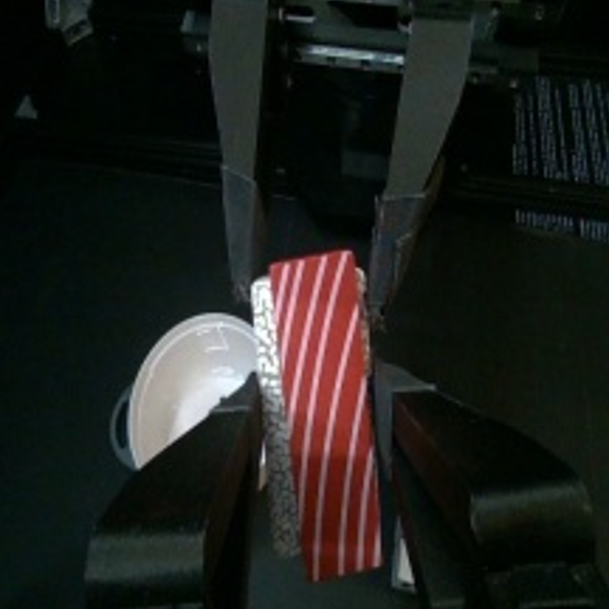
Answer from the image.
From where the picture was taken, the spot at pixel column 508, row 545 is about 71 millimeters away.
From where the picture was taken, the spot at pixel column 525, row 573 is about 71 millimeters away.
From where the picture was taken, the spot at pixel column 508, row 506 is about 72 millimeters away.
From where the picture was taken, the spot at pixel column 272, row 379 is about 133 millimeters away.
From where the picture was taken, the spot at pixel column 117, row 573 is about 69 millimeters away.
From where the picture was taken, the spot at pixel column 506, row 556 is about 71 millimeters away.
